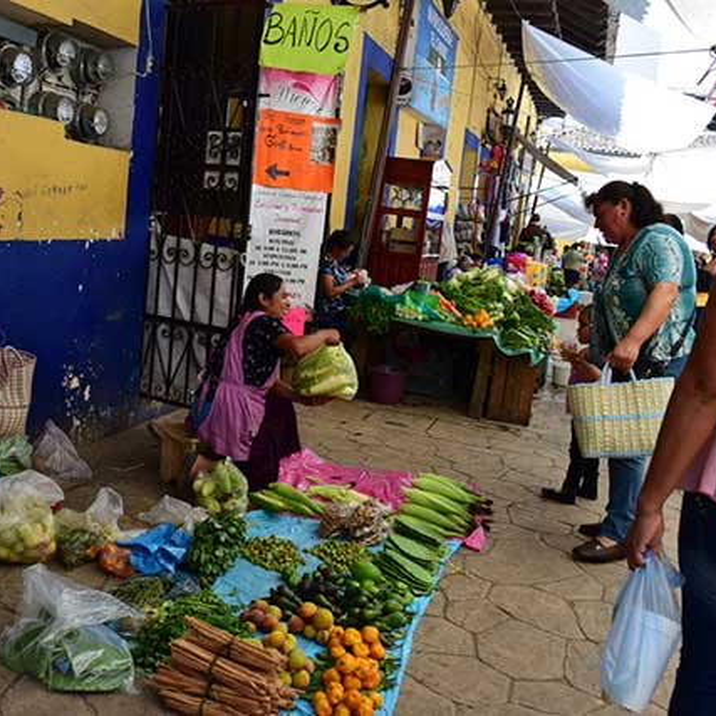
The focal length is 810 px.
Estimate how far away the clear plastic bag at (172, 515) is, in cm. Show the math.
Endpoints: (148, 509), (206, 517)
Real size ≈ 32.7 cm
Apparent size = √((206 - 148)² + (517 - 509)²) = 59 px
Depth = focal length · real size / apparent size = 810 · 32.7 / 59 = 448.9 cm
